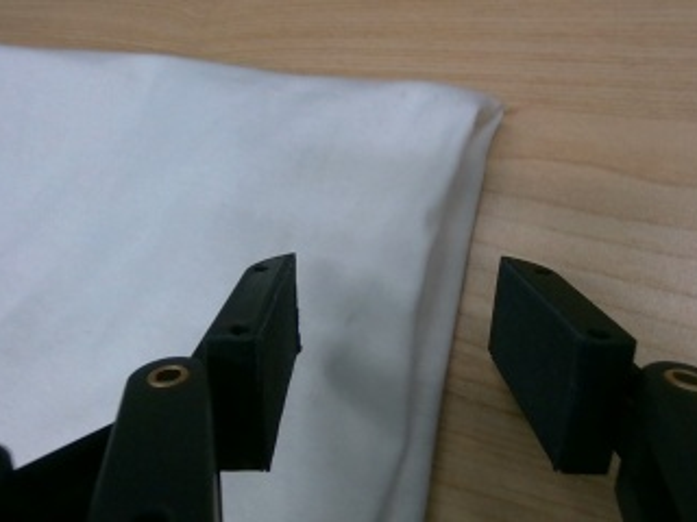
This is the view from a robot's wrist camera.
1. Which sits closer to the camera, point x=643, y=225 or point x=11, y=264, in this frame?
[A] point x=11, y=264 [B] point x=643, y=225
B
2. What is the distance between the camera and point x=567, y=392?
[A] 0.069 m [B] 0.151 m [C] 0.031 m
A
3. What's the distance to point x=151, y=314 from the camera position?
[A] 0.069 m [B] 0.100 m [C] 0.048 m [D] 0.144 m
D
4. closer to camera: point x=151, y=114 or point x=273, y=209?
[A] point x=273, y=209 [B] point x=151, y=114
A
5. depth of point x=558, y=325
[A] 0.071 m [B] 0.036 m
A
6. Distance between point x=558, y=325 and point x=273, y=209 please
[A] 0.061 m [B] 0.097 m
B
